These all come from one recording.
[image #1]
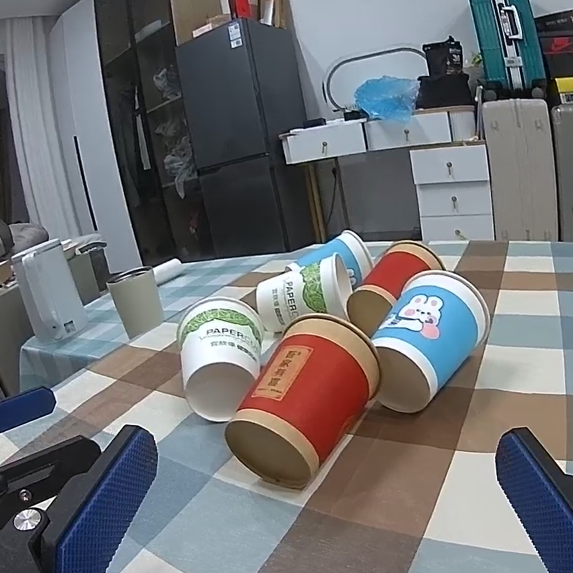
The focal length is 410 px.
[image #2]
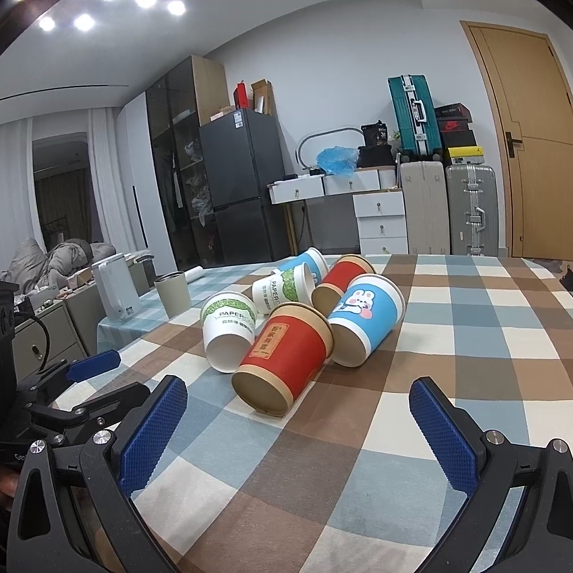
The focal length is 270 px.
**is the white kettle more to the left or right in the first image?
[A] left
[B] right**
[A] left

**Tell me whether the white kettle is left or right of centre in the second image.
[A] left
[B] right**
[A] left

